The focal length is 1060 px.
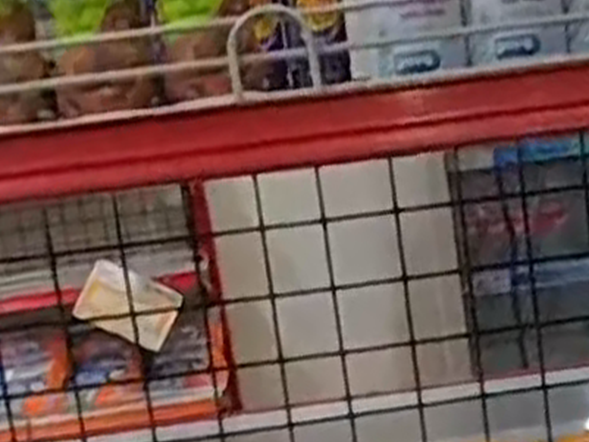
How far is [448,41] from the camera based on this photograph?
1.802 ft

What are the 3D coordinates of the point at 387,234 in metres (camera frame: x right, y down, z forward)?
(0.071, 0.010, 0.801)

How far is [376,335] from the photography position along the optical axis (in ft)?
2.769

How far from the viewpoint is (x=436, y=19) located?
1.795 feet

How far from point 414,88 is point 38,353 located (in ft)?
1.453

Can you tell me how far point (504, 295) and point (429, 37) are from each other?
1.243 feet

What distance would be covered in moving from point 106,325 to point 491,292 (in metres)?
0.314

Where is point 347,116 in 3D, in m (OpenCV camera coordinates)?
(0.026, -0.049, 0.509)

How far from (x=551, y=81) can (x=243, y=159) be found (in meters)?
0.151

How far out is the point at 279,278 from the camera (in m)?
0.824

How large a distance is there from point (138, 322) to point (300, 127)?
1.159 ft

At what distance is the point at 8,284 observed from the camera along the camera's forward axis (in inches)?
32.63

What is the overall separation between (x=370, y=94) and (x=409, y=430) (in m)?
0.508

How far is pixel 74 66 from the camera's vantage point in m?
0.559

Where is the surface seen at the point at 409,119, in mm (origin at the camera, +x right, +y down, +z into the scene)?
(55, -49, 509)

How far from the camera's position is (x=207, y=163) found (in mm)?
503

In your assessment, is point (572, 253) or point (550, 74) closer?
point (550, 74)

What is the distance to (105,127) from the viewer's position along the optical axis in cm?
52.1

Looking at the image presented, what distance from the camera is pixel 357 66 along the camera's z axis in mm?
557

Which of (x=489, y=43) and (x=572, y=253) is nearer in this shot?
(x=489, y=43)
